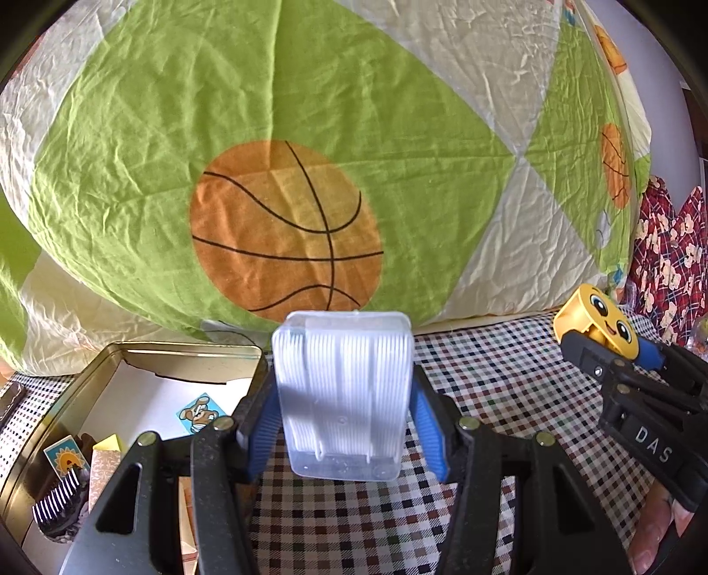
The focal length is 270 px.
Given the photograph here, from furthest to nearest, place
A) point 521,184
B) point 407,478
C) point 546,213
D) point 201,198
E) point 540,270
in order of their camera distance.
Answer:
point 540,270 → point 546,213 → point 521,184 → point 201,198 → point 407,478

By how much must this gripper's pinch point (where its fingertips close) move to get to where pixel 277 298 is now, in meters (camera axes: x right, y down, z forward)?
(-0.056, -0.038, 0.085)

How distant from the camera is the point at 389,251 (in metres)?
0.222

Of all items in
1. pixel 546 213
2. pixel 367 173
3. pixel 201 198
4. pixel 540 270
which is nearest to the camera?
pixel 201 198

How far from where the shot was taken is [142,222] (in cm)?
16.4

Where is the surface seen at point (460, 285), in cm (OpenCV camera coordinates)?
(11.6, -1.6, 25.5)

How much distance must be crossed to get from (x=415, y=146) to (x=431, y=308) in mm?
152

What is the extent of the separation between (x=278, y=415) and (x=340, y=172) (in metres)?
0.169

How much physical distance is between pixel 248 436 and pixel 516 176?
30.6cm

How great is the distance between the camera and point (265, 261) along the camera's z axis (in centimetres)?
20.1

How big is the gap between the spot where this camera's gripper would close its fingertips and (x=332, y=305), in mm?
105

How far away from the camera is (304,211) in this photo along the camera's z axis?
0.194 meters

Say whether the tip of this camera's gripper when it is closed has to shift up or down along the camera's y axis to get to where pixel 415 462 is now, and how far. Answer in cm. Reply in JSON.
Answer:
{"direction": "down", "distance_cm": 7.8}

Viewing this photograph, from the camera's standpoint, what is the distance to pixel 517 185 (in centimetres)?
22.2

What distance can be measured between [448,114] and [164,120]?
0.233m

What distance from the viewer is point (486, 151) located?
20.2cm

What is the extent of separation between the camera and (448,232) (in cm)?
22.7

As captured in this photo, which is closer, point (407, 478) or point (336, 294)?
point (407, 478)

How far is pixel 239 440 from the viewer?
7.0 cm

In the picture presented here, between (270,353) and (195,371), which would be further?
(270,353)

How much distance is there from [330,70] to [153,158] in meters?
0.151

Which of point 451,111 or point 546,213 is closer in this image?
point 451,111

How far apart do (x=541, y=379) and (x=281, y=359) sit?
0.256 m

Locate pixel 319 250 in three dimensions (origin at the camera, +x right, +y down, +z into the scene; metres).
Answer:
(-0.020, -0.041, 0.208)

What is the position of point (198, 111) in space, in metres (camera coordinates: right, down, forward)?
(-0.108, -0.140, 0.140)

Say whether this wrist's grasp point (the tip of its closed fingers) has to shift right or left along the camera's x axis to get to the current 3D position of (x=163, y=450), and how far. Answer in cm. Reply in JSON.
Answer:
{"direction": "left", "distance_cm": 5.9}

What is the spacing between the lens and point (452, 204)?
217 millimetres
